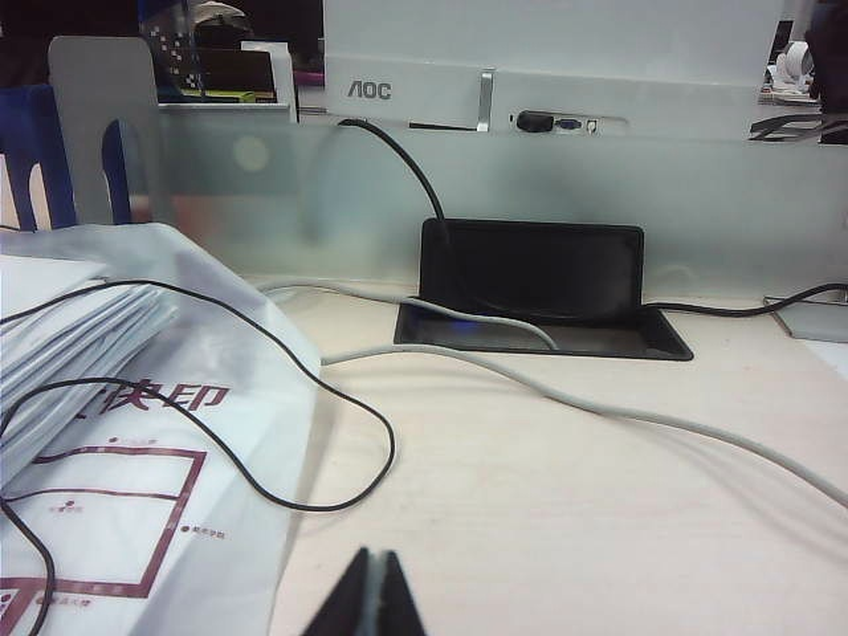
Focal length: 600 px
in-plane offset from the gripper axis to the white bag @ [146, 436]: Left 15.9 centimeters / down 14.9 centimeters.
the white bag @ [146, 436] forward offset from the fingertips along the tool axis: 20.6 centimeters.
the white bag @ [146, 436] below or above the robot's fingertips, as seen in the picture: Above.
